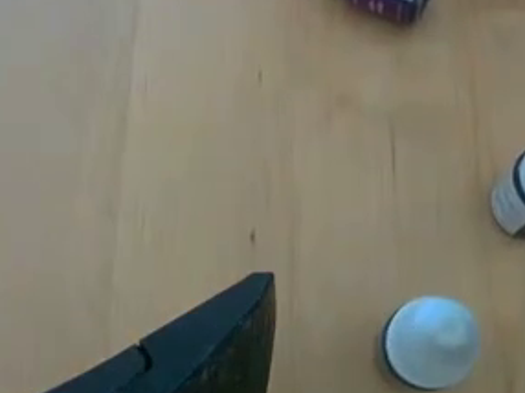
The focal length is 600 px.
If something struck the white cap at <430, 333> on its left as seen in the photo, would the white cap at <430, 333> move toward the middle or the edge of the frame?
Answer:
the edge
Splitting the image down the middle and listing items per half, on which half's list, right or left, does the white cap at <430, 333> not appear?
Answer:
left
